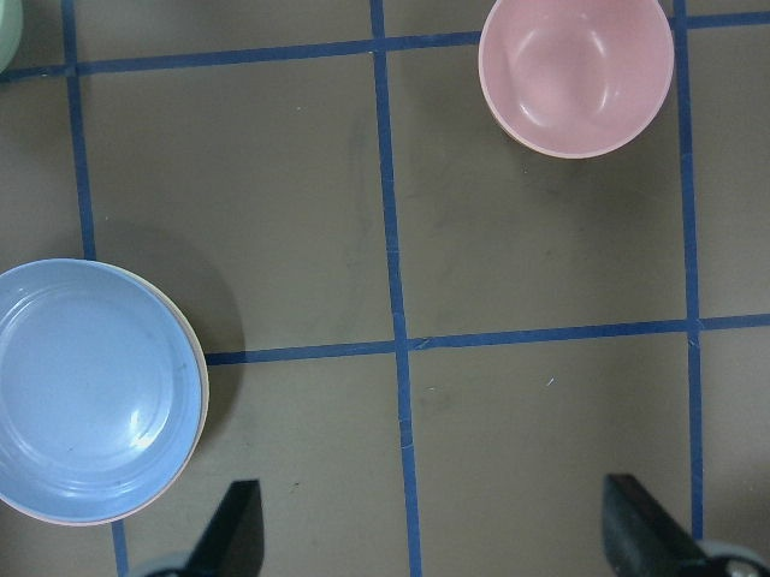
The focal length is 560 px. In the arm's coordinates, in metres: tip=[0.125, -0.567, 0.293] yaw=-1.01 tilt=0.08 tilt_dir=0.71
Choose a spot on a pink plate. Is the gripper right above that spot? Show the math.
Pink plate: at (575, 72)
Going straight down, the gripper lands at: (408, 355)
Gap right in the image ≈ 0.133 m
Gap up in the image ≈ 0.221 m
Image right, in the arm's axes = (cos(yaw), sin(yaw)) = (cos(-1.01), sin(-1.01)) = (0.532, -0.847)
Image up, in the arm's axes = (-sin(yaw), cos(yaw)) = (0.847, 0.532)
Move = gap right * image right + gap up * image up = 0.133 * (0.532, -0.847) + 0.221 * (0.847, 0.532) = (0.258, 0.005) m
Goal = tip + move = (0.125, -0.567) + (0.258, 0.005) = (0.383, -0.562) m
Length of the move = sqrt(0.258^2 + 0.005^2) = 0.258 m
Lined up (within 0.02 m)? 0.258 >= 0.02, so no
